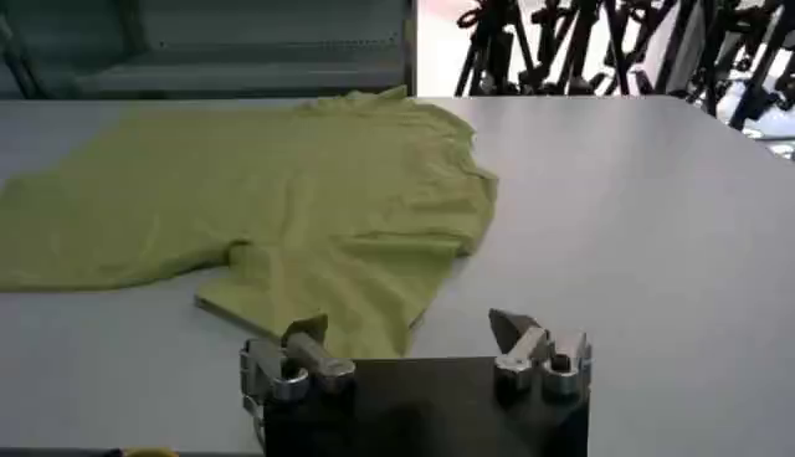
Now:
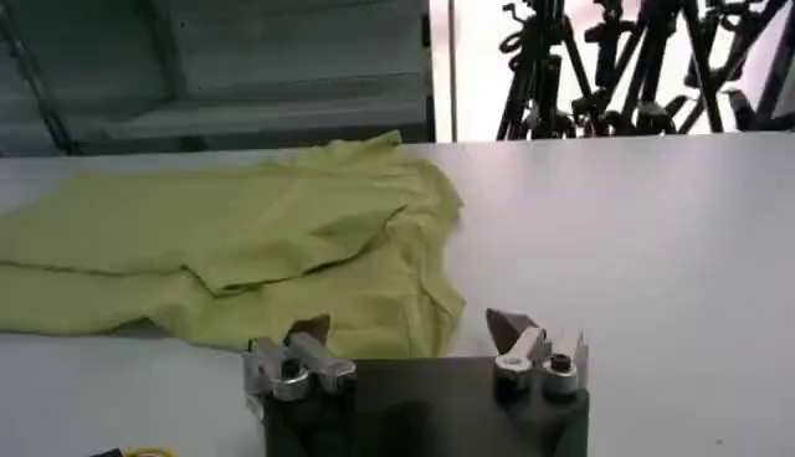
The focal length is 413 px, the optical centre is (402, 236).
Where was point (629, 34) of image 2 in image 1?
[564, 19]
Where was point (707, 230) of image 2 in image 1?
[624, 150]
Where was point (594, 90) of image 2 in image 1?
[536, 64]
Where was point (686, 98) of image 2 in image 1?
[604, 75]
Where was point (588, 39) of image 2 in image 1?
[533, 20]
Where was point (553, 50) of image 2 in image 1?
[506, 28]
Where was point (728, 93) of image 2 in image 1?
[635, 73]
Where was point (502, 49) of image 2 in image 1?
[459, 24]
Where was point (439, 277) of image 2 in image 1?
[472, 173]
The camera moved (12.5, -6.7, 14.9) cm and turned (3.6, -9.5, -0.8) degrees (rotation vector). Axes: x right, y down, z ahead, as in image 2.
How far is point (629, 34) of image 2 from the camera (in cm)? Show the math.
In image 1: (564, 19)
Lens distortion: small
Corrected for the turn = (564, 19) rotated by (-3.6, 9.5, 0.8) degrees = (646, 38)
Shift in x = 646 - 629 = 17 px
Pixels from centre = 646 - 402 = 244 px
Depth = (focal length * move right - pixels from centre * move ahead) / shift = (413 * 12.5 - 244 * 14.9) / 17 = (5162.5 - 3635.6) / 17 = 1526.9 / 17 = 89.8 cm
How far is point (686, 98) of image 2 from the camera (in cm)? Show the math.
In image 1: (604, 75)
Lens distortion: small
Corrected for the turn = (604, 75) rotated by (-3.6, 9.5, 0.8) degrees = (693, 93)
Shift in x = 693 - 686 = 7 px, too small to triangulate
Depth: about 103.9 cm
